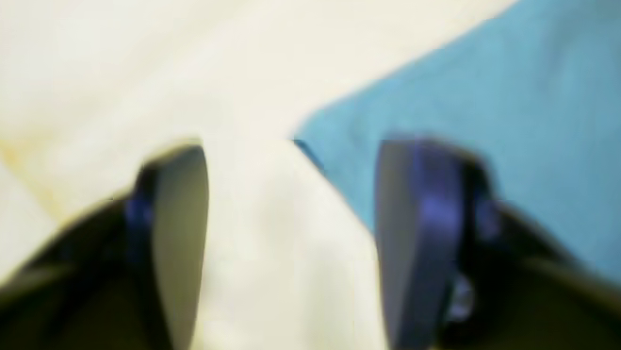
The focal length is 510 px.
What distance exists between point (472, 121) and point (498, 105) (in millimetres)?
14

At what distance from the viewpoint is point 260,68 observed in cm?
22.9

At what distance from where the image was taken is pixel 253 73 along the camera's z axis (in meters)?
0.23

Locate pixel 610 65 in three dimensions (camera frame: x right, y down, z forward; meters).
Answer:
(0.132, -0.048, 0.228)

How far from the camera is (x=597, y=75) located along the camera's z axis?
22.8cm

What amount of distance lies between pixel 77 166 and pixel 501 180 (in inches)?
7.13

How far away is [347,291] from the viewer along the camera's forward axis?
206 mm

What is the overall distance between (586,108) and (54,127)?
0.764 ft

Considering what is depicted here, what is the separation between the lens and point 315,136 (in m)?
0.22

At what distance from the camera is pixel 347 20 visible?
234 millimetres

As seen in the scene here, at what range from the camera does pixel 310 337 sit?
7.92 inches

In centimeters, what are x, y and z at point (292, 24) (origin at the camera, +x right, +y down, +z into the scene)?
(-0.8, -6.8, 23.3)

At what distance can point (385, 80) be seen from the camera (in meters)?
0.23

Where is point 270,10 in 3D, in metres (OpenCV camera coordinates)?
(-0.018, -0.075, 0.234)

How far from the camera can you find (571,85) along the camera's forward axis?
0.23 metres

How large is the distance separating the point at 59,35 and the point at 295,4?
108 millimetres

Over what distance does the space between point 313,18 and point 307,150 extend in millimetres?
62

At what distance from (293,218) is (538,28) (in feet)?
0.46
